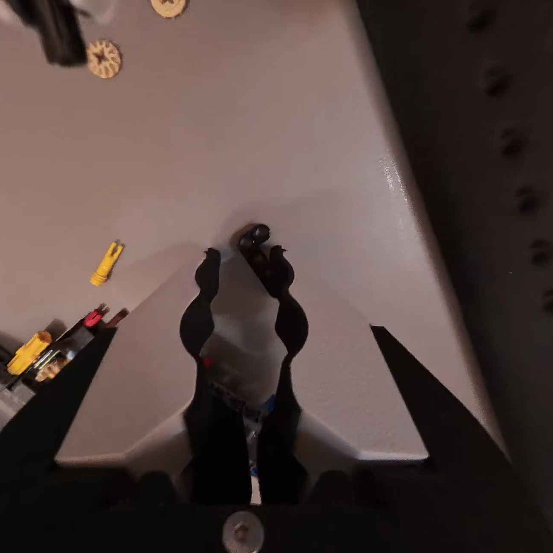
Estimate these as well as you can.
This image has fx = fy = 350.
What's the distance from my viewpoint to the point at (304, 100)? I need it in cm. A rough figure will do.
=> about 14 cm
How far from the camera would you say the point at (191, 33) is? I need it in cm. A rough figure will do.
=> about 14 cm
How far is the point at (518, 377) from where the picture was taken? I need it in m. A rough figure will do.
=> about 0.16 m
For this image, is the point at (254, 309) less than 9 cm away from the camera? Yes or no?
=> no
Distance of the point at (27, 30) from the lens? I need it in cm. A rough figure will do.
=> about 13 cm
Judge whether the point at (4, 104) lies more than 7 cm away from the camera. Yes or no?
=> yes
